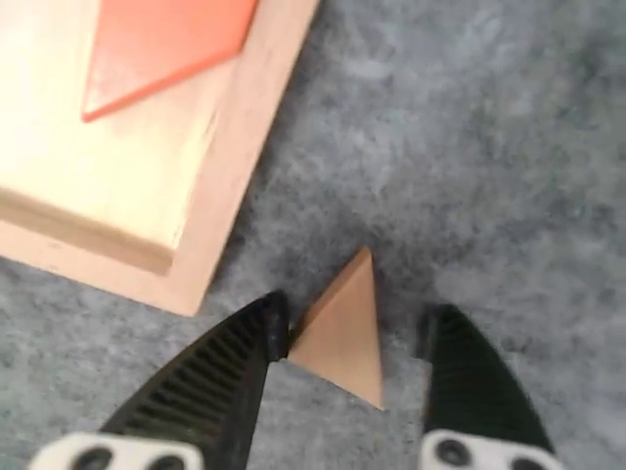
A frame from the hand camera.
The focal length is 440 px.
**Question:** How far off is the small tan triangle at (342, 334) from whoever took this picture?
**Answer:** Approximately 112 mm

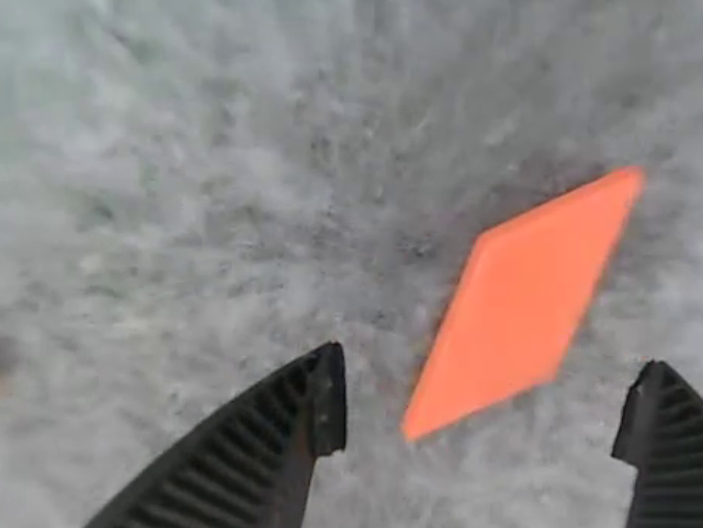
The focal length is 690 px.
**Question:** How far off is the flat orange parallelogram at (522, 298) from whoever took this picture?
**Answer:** Approximately 152 mm

